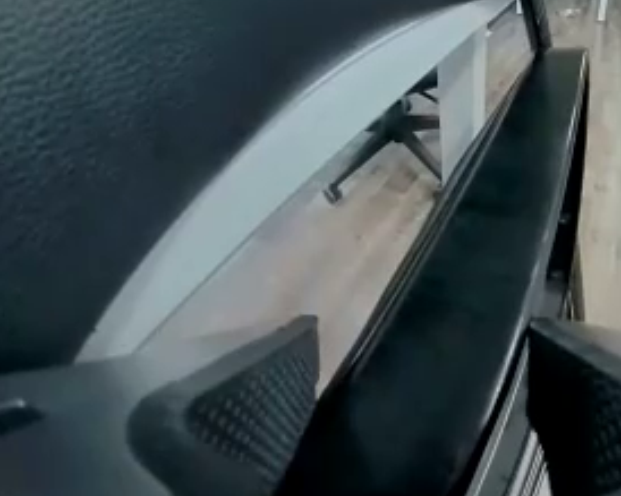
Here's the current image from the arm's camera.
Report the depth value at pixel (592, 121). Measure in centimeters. 107.0 centimeters
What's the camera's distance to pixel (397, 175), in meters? 1.243 meters
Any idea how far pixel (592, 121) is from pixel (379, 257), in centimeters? 112.6 centimeters
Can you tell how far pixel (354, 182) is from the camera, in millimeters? 1280 millimeters
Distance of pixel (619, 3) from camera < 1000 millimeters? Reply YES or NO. NO
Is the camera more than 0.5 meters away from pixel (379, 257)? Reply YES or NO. YES
